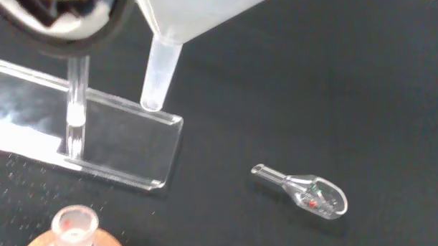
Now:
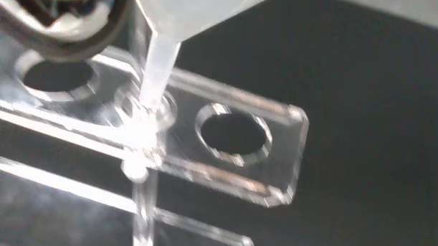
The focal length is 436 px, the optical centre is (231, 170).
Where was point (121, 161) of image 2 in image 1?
hidden
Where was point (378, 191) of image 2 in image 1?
[293, 85]
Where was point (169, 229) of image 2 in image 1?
[102, 106]
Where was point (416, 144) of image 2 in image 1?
[327, 50]
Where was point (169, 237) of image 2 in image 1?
[102, 113]
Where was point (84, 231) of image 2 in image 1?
[15, 103]
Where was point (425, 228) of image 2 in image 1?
[332, 114]
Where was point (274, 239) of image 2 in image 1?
[201, 118]
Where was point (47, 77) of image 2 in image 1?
out of view
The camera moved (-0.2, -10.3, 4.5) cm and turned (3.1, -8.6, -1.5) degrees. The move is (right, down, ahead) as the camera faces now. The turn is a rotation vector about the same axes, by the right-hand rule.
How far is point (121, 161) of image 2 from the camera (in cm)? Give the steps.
Match in image 1: hidden, so can't triangulate
Depth by eye: about 47.5 cm
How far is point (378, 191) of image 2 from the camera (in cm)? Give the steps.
Match in image 1: (293, 85)
Lens distortion: small
Corrected for the turn = (293, 85) rotated by (-3.1, 8.6, 1.5) degrees = (363, 109)
Shift in y = 109 - 191 = -82 px
Pixels from centre = 109 - 170 = -61 px
Depth = (focal length * move down - pixels from centre * move ahead) / shift = (436 * (-10.3) - (-61) * 4.5) / (-82) = (-4490.8 - (-274.5)) / (-82) = -4216.3 / (-82) = 51.4 cm
